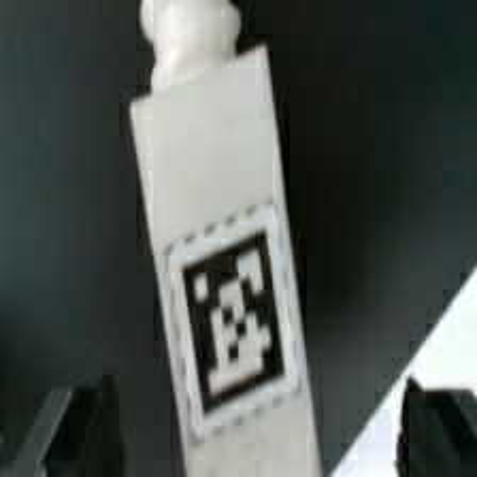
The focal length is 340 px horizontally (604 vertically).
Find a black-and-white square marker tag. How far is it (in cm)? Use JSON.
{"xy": [231, 294], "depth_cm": 7.6}
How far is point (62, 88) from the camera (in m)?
0.100
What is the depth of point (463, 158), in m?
0.109
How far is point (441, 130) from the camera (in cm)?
10.8
